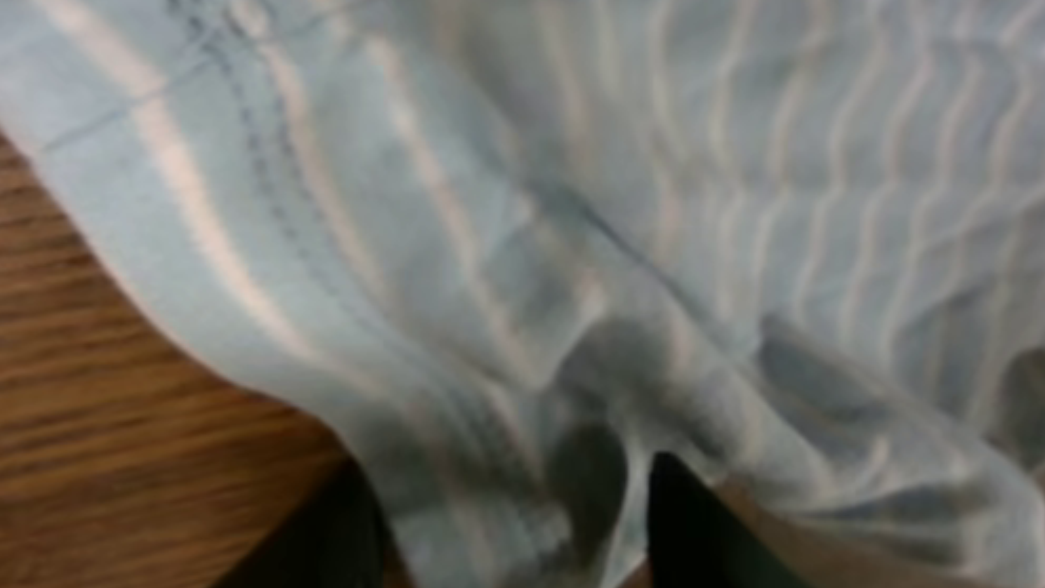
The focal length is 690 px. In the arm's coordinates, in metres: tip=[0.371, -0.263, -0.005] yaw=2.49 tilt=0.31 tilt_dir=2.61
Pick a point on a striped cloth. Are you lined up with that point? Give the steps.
Striped cloth: at (595, 165)
Going straight down, the gripper lands at: (505, 468)
Offset right in the picture: about 0.012 m
Offset up in the picture: about 0.044 m
Picture right, in the arm's axes = (cos(yaw), sin(yaw)) = (cos(2.49), sin(2.49)) = (-0.795, 0.606)
Picture up, in the arm's axes = (-sin(yaw), cos(yaw)) = (-0.606, -0.795)
Move = offset right * picture right + offset up * picture up = 0.012 * (-0.795, 0.606) + 0.044 * (-0.606, -0.795) = (-0.036, -0.028) m
Target = tip + move = (0.371, -0.263) + (-0.036, -0.028) = (0.335, -0.291) m
Length of the move = sqrt((-0.036)^2 + (-0.028)^2) = 0.046 m
Lined up (within 0.02 m)? 0.046 >= 0.02, so no
